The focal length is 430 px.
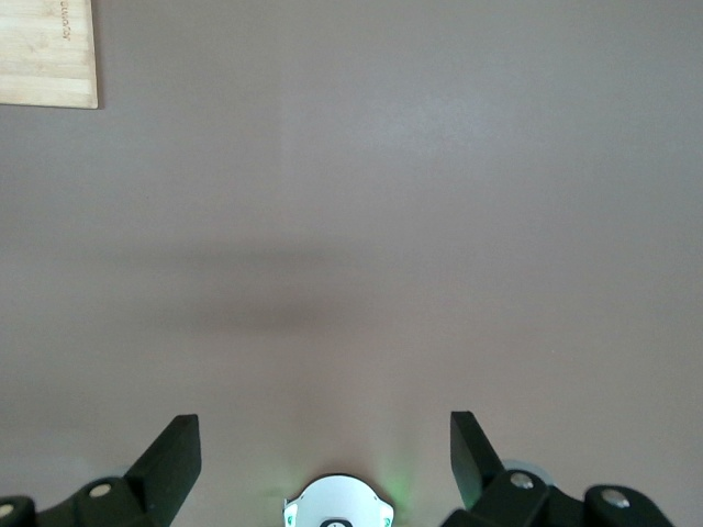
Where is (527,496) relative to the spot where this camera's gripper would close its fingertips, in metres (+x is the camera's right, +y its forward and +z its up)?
(0.051, -0.066, 0.006)

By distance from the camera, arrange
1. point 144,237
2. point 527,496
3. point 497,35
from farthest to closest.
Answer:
point 144,237 > point 497,35 > point 527,496

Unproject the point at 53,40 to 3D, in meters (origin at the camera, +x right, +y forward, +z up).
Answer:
(-0.408, 0.572, 0.306)

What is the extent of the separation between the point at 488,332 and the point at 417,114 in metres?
0.346

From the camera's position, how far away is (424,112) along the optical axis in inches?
23.58

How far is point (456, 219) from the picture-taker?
2.067 ft

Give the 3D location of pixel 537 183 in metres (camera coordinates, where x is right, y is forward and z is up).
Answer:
(0.268, 0.618, 0.119)

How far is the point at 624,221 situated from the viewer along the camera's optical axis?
2.062 feet

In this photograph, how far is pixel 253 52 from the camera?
0.584m

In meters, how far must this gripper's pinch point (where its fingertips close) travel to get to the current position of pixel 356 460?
0.615

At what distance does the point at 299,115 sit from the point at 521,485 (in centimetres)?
57.8

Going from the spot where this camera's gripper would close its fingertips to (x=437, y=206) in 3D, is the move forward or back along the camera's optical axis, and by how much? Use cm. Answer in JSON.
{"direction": "forward", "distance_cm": 46.3}

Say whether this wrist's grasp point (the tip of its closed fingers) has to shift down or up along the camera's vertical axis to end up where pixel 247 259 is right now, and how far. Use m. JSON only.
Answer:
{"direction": "up", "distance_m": 0.068}

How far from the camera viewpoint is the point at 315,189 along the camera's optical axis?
622 millimetres

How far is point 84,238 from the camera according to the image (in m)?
0.640

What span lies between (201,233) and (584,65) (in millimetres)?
598

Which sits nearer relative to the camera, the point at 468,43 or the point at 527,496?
the point at 527,496

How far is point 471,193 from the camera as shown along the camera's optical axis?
2.041ft

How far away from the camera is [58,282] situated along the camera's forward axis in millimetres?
655

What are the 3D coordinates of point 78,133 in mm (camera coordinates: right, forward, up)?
(-398, 608, 191)

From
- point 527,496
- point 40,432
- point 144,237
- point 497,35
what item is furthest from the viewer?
point 40,432

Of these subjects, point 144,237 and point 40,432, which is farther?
point 40,432

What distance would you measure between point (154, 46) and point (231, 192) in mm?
222

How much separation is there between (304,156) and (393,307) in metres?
0.263

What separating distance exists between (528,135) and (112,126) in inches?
23.51

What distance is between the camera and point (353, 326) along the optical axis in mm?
666
